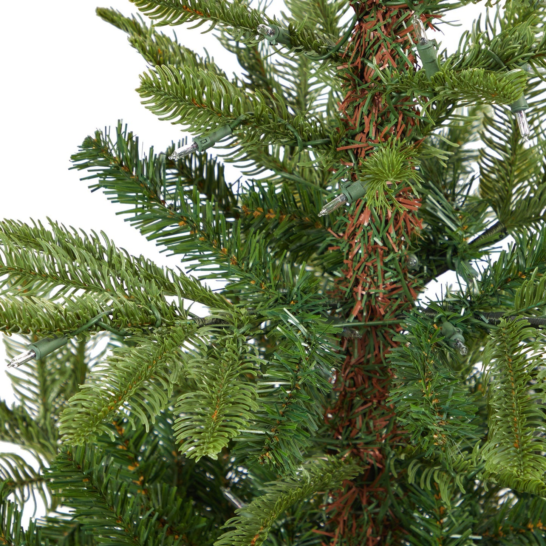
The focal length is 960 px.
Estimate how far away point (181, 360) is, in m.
0.607
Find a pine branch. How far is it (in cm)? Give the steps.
Location: (215, 107)
Edges: (141, 83), (325, 137)
Size in pixels = √((325 - 141)² + (137 - 83)²) = 192 px
True size ≈ 12.4 cm
Depth = focal length · true size / size in pixels = 960 · 12.4 / 192 = 62.0 cm
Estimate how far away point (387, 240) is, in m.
0.699
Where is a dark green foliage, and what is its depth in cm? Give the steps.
Location: (431, 390)
Edges: (412, 317), (449, 463)
Size in pixels = √((449 - 412)² + (463 - 317)²) = 151 px
True size ≈ 9.6 cm
Depth = focal length · true size / size in pixels = 960 · 9.6 / 151 = 61.0 cm
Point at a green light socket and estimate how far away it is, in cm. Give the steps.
Location: (47, 345)
Edges: (28, 350), (67, 338)
Size in pixels = √((67 - 28)² + (350 - 338)²) = 41 px
True size ≈ 2.4 cm
Depth = focal length · true size / size in pixels = 960 · 2.4 / 41 = 56.2 cm
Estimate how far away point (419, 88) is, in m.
0.599
